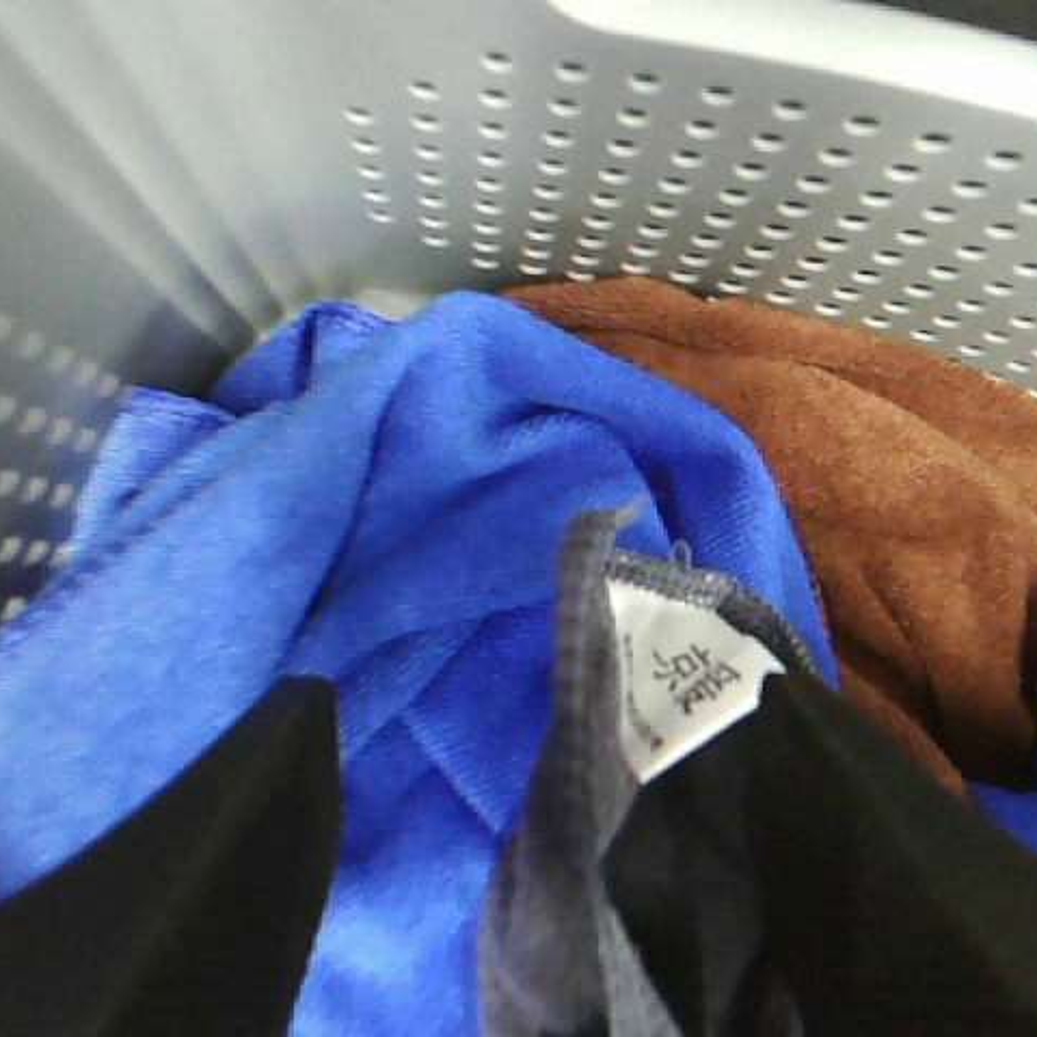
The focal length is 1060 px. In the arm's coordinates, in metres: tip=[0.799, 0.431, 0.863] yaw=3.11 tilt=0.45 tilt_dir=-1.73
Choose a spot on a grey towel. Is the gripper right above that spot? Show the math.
Grey towel: at (545, 824)
Spot straight below the gripper: (533, 732)
Gap right in the picture ~ 0.002 m
Gap up in the picture ~ -0.011 m
Picture right, in the arm's axes = (cos(yaw), sin(yaw)) = (cos(3.11), sin(3.11)) = (-1.000, 0.032)
Picture up, in the arm's axes = (-sin(yaw), cos(yaw)) = (-0.032, -1.000)
Move = gap right * picture right + gap up * picture up = 0.002 * (-1.000, 0.032) + (-0.011) * (-0.032, -1.000) = (-0.002, 0.011) m
Target = tip + move = (0.799, 0.431) + (-0.002, 0.011) = (0.797, 0.442) m
Distance to move = sqrt((-0.002)**2 + 0.011**2) = 0.011 m
Lined up (within 0.02 m)? 0.011 < 0.02, so yes
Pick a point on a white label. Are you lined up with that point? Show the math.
White label: at (683, 679)
Spot straight below the gripper: (533, 732)
Gap right in the picture ~ 0.023 m
Gap up in the picture ~ 0.006 m
Picture right, in the arm's axes = (cos(yaw), sin(yaw)) = (cos(3.11), sin(3.11)) = (-1.000, 0.032)
Picture up, in the arm's axes = (-sin(yaw), cos(yaw)) = (-0.032, -1.000)
Move = gap right * picture right + gap up * picture up = 0.023 * (-1.000, 0.032) + 0.006 * (-0.032, -1.000) = (-0.023, -0.005) m
Target = tip + move = (0.799, 0.431) + (-0.023, -0.005) = (0.776, 0.426) m
Distance to move = sqrt((-0.023)**2 + (-0.005)**2) = 0.024 m
Lined up (within 0.02 m)? 0.024 >= 0.02, so no
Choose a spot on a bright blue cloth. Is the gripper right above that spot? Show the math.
Bright blue cloth: at (351, 541)
Spot straight below the gripper: (533, 732)
Gap right in the picture ~ -0.027 m
Gap up in the picture ~ 0.024 m
Picture right, in the arm's axes = (cos(yaw), sin(yaw)) = (cos(3.11), sin(3.11)) = (-1.000, 0.032)
Picture up, in the arm's axes = (-sin(yaw), cos(yaw)) = (-0.032, -1.000)
Move = gap right * picture right + gap up * picture up = -0.027 * (-1.000, 0.032) + 0.024 * (-0.032, -1.000) = (0.026, -0.025) m
Target = tip + move = (0.799, 0.431) + (0.026, -0.025) = (0.825, 0.406) m
Distance to move = sqrt(0.026**2 + (-0.025)**2) = 0.036 m
Lined up (within 0.02 m)? 0.036 >= 0.02, so no
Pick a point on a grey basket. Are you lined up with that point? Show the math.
Grey basket: at (828, 195)
Spot straight below the gripper: (533, 732)
Gap right in the picture ~ 0.048 m
Gap up in the picture ~ 0.081 m
Picture right, in the arm's axes = (cos(yaw), sin(yaw)) = (cos(3.11), sin(3.11)) = (-1.000, 0.032)
Picture up, in the arm's axes = (-sin(yaw), cos(yaw)) = (-0.032, -1.000)
Move = gap right * picture right + gap up * picture up = 0.048 * (-1.000, 0.032) + 0.081 * (-0.032, -1.000) = (-0.051, -0.079) m
Target = tip + move = (0.799, 0.431) + (-0.051, -0.079) = (0.748, 0.352) m
Distance to move = sqrt((-0.051)**2 + (-0.079)**2) = 0.094 m
Lined up (within 0.02 m)? 0.094 >= 0.02, so no
